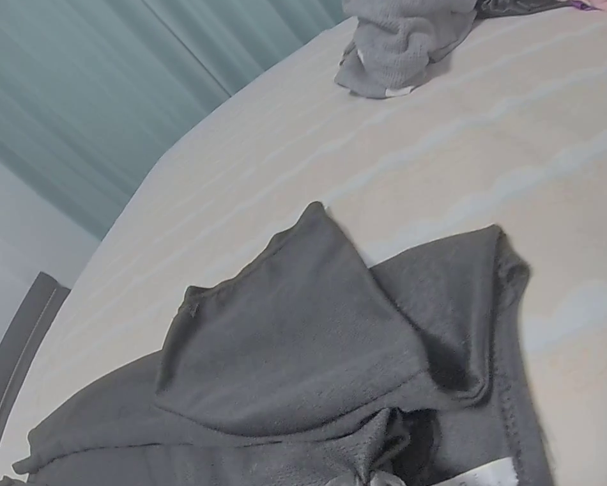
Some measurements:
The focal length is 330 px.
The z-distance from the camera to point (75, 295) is 84.3 cm.
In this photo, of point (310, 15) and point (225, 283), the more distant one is point (310, 15).
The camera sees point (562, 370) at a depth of 8.1 cm.
